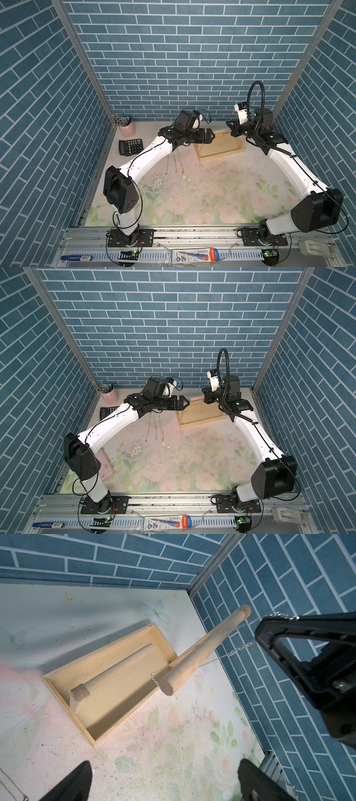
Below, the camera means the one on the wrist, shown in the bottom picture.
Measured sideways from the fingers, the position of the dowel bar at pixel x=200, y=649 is 42 mm right.
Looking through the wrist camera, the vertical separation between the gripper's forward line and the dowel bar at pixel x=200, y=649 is 35 mm up.
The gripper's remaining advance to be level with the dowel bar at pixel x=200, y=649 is 107 mm.
